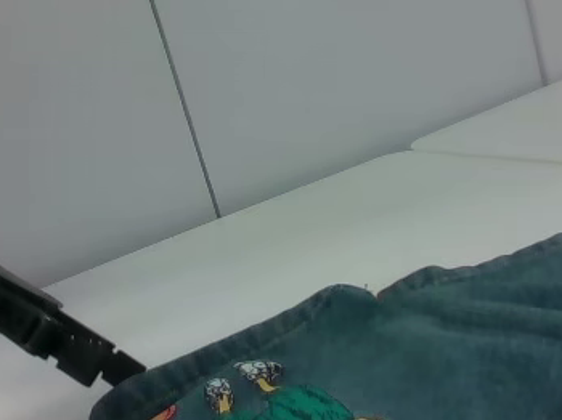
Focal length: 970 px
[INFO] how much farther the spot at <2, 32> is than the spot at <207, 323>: 19.3 cm
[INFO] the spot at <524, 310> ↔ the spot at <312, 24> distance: 54.6 cm
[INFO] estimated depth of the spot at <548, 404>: 36.0 cm
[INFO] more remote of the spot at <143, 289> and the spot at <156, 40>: The spot at <156, 40>
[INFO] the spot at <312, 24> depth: 92.4 cm
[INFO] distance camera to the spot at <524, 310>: 43.0 cm
